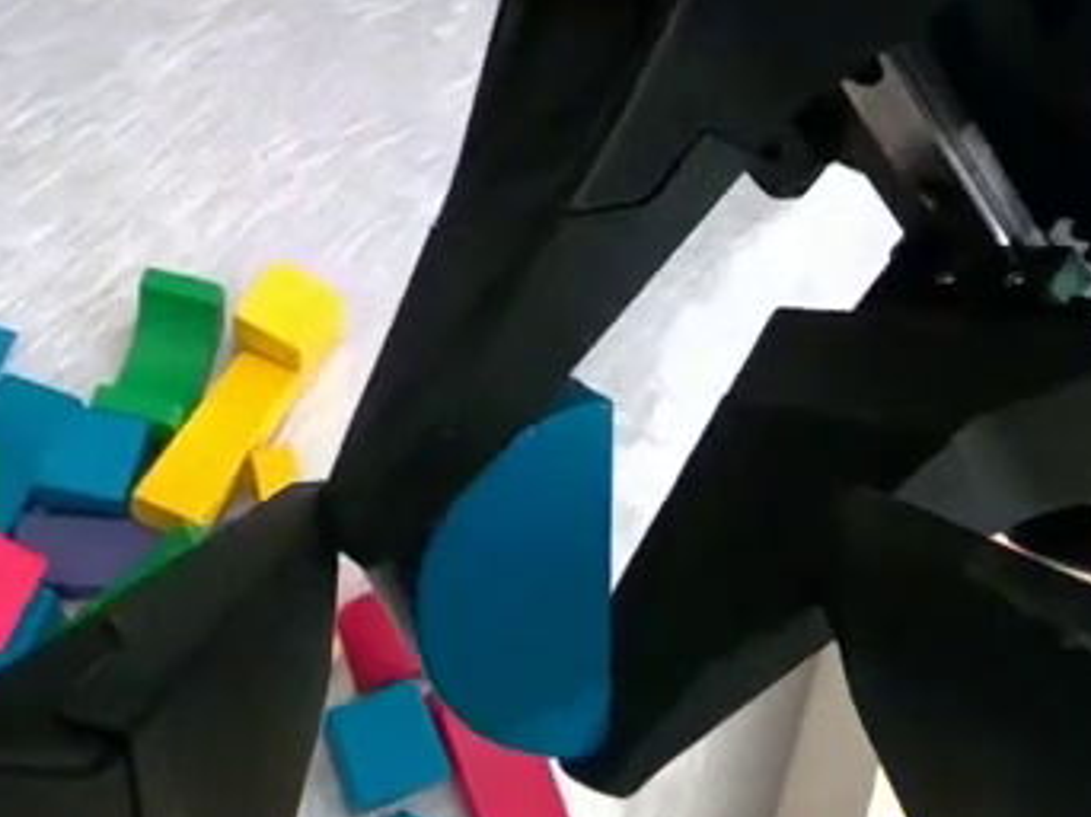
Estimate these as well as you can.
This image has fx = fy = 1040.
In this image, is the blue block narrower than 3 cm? yep
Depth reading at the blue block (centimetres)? 9.7
